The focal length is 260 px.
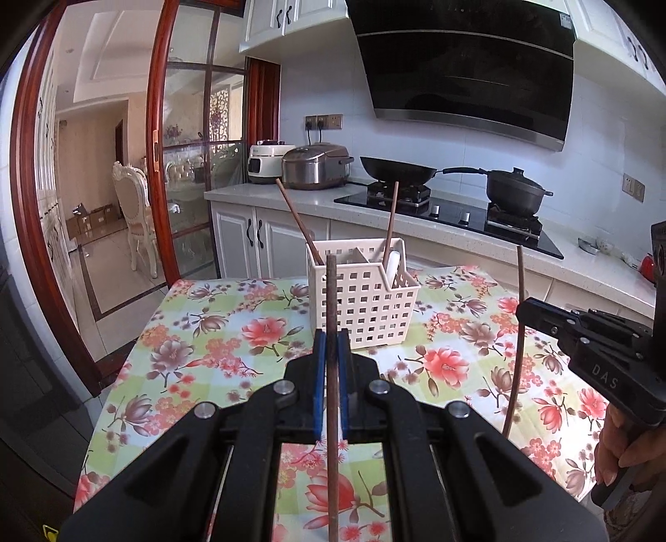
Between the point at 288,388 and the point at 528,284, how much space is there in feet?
2.48

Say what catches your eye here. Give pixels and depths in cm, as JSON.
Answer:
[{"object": "white basket", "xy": [366, 309], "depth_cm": 34.4}, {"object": "flowered table", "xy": [233, 334], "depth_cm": 40.1}]

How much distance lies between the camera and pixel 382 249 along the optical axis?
0.39 metres

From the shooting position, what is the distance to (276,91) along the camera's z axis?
137.9 centimetres

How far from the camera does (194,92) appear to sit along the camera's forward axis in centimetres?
104.1

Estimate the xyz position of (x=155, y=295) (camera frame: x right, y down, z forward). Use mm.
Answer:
(-1454, 177, 1757)

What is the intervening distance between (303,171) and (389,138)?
50.3cm

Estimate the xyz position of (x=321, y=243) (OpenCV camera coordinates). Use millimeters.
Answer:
(-15, -45, 369)

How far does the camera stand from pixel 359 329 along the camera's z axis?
36.1cm

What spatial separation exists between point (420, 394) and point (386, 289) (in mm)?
152

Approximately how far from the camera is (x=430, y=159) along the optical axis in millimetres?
1109

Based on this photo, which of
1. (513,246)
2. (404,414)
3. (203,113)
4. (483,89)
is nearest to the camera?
(404,414)

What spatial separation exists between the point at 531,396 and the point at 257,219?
1101 mm

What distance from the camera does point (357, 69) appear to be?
1085mm

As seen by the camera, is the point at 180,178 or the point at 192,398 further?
the point at 180,178

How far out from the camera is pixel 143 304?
162.3 cm

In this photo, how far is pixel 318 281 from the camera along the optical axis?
0.31 meters

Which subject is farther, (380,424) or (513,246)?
(513,246)
